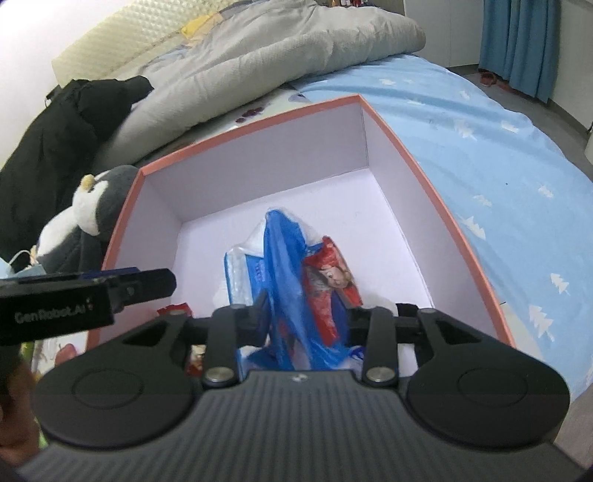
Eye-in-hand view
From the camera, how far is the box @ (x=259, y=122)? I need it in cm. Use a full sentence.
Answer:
In this image, the depth of the box @ (x=259, y=122) is roughly 31.1 centimetres.
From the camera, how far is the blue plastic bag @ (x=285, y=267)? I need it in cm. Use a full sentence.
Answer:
In this image, the depth of the blue plastic bag @ (x=285, y=267) is roughly 13.9 centimetres.
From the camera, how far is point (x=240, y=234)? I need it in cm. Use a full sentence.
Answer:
In this image, the depth of point (x=240, y=234) is roughly 36.4 centimetres.
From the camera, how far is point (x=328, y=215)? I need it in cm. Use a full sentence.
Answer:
In this image, the depth of point (x=328, y=215) is roughly 34.5 centimetres.
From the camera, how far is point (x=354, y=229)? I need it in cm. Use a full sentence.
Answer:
In this image, the depth of point (x=354, y=229) is roughly 32.4 centimetres.
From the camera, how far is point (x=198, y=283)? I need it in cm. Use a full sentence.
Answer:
In this image, the depth of point (x=198, y=283) is roughly 33.0 centimetres.
